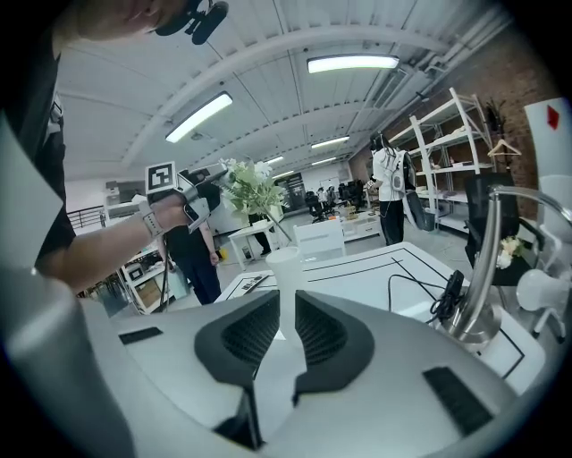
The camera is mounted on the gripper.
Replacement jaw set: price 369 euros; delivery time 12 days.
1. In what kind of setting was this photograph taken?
It was taken indoors, in a large workshop or laboratory space with tables and shelving.
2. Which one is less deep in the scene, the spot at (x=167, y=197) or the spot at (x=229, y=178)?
The spot at (x=167, y=197) is nearer the lens.
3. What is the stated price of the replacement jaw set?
The replacement jaw set is priced at 369 euros.
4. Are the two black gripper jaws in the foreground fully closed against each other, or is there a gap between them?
There is a gap between them.
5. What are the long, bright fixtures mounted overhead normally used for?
Illuminating the room
